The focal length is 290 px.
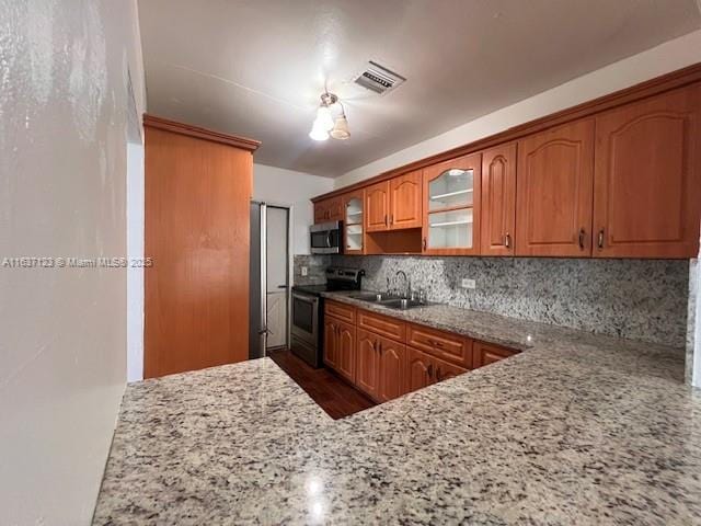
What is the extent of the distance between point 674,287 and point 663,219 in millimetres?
456

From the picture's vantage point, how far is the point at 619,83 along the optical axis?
1597 mm

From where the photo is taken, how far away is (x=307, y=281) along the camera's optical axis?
13.0 feet

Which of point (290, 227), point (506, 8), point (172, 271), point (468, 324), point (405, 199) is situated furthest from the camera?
point (290, 227)

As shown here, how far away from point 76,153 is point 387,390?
241 cm

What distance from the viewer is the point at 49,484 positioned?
287 millimetres

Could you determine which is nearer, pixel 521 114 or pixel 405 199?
pixel 521 114

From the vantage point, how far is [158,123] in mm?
1529

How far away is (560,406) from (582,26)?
1661 mm

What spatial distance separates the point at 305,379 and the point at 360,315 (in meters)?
0.95

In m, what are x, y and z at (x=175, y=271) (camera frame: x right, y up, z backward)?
(-0.95, -0.04, -1.59)

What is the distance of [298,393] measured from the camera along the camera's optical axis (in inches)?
33.9

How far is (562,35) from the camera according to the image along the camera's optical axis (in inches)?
55.6

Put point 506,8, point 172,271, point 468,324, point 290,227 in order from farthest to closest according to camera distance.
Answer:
point 290,227
point 468,324
point 172,271
point 506,8

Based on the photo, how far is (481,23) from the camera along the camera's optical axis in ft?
4.42

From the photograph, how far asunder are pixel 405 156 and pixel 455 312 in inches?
66.0

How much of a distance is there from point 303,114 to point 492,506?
243 cm

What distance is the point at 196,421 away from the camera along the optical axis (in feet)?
2.35

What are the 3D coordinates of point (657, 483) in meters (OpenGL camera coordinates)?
(0.57, -0.41, -0.55)

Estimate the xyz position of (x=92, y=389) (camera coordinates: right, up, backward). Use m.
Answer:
(-0.40, -0.20, -0.46)

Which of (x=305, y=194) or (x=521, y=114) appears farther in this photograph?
(x=305, y=194)

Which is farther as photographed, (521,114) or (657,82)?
(521,114)

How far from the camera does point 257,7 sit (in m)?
1.26
